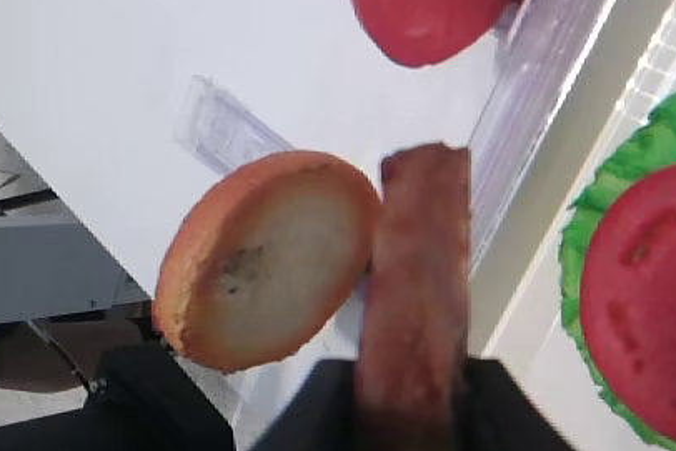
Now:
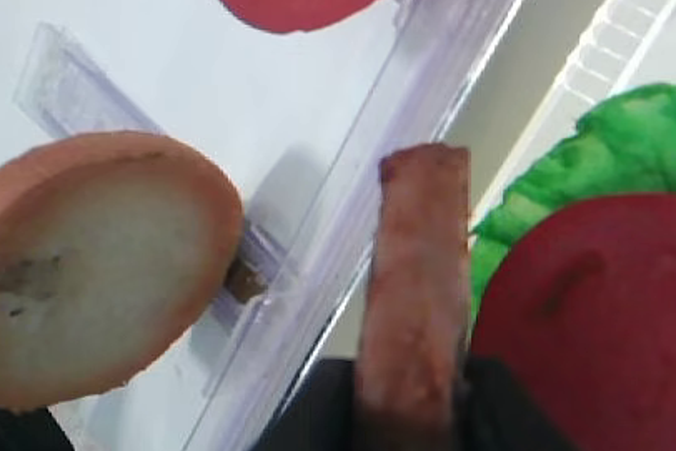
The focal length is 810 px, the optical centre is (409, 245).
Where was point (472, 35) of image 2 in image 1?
[560, 57]
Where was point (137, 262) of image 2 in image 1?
[309, 251]
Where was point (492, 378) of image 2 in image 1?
on the gripper
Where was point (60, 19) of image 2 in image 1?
[210, 71]
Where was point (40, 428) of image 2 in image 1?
[203, 409]
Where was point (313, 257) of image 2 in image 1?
hidden
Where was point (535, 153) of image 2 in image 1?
[614, 142]
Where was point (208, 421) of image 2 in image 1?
hidden
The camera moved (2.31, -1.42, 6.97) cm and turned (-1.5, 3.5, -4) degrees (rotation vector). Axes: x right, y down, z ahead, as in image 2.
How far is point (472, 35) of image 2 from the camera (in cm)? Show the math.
Same point in image 1: (560, 57)
Lens distortion: small
With the camera's turn undone = (560, 57) rotated by (1.5, -3.5, 4) degrees = (524, 46)
Parallax in x = 524 − 472 = 52 px
Pixels from centre = 524 − 409 = 115 px
Depth = (focal length × move right − pixels from centre × move ahead) / parallax = (810 × 2.31 − 115 × 6.97) / 52 = (1871.1 − 801.55) / 52 = 1069.55 / 52 = 20.6 cm
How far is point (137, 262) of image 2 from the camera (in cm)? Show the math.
Same point in image 1: (309, 251)
Lens distortion: small
With the camera's turn undone = (309, 251) rotated by (1.5, -3.5, 4) degrees = (259, 221)
Parallax in x = 259 − 137 = 122 px
Pixels from centre = 259 − 409 = -150 px
Depth = (focal length × move right − pixels from centre × move ahead) / parallax = (810 × 2.31 − (-150) × 6.97) / 122 = (1871.1 − (-1045.5)) / 122 = 2916.6 / 122 = 23.9 cm
